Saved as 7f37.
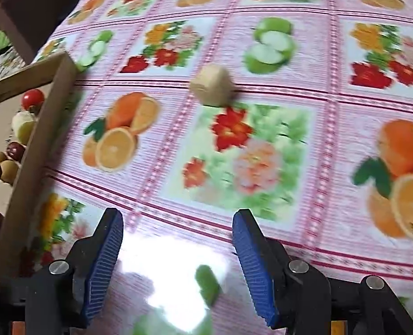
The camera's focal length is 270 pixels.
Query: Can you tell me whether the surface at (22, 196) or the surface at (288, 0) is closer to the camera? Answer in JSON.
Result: {"result": "surface at (22, 196)"}
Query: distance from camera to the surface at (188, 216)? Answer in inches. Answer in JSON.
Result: {"result_in": 7.3}
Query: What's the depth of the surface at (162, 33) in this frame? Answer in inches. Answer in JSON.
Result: {"result_in": 11.9}
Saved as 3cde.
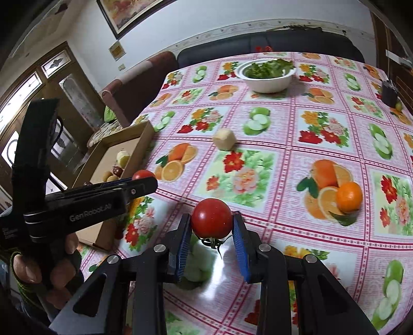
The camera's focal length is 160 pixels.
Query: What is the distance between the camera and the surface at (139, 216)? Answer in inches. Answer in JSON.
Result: {"result_in": 8.9}
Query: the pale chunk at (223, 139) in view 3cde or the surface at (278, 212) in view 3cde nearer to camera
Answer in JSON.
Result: {"result": "surface at (278, 212) in view 3cde"}
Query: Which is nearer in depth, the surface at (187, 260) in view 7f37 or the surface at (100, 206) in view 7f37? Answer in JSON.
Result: {"result": "surface at (187, 260) in view 7f37"}
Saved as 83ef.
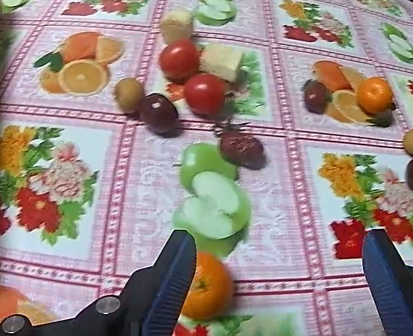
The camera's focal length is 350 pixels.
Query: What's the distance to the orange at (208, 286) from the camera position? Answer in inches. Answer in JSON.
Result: {"result_in": 6.5}
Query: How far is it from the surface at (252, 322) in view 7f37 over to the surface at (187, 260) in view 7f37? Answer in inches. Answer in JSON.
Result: {"result_in": 2.3}
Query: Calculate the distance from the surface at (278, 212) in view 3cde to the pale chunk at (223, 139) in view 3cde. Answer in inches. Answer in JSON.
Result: {"result_in": 5.1}
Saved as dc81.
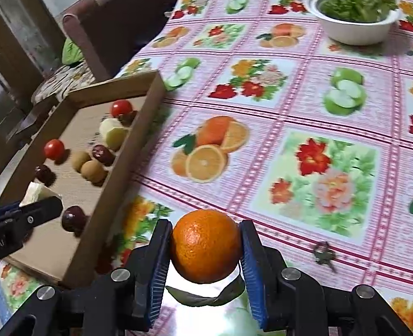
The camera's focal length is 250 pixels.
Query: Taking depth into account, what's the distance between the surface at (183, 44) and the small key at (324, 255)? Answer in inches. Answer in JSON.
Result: {"result_in": 17.1}
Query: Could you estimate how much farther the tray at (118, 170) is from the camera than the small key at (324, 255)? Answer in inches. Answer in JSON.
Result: {"result_in": 3.5}
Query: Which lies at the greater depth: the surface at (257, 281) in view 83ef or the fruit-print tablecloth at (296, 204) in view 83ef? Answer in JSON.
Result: {"result": "fruit-print tablecloth at (296, 204) in view 83ef"}
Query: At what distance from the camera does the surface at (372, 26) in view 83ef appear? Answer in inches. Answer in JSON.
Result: {"result_in": 15.3}
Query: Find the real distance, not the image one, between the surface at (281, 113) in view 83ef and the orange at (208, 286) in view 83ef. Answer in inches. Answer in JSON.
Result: {"result_in": 6.2}
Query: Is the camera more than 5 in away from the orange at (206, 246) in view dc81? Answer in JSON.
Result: {"result": false}
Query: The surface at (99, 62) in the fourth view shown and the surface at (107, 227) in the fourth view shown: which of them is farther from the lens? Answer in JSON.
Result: {"result": "surface at (99, 62) in the fourth view shown"}
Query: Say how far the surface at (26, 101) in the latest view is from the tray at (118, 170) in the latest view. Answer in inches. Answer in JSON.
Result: {"result_in": 126.1}
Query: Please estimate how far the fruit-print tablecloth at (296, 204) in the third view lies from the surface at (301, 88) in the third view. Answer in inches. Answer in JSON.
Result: {"result_in": 4.7}
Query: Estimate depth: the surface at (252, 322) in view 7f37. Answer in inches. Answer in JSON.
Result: {"result_in": 5.5}
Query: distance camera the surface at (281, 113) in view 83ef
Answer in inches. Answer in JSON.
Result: {"result_in": 10.6}
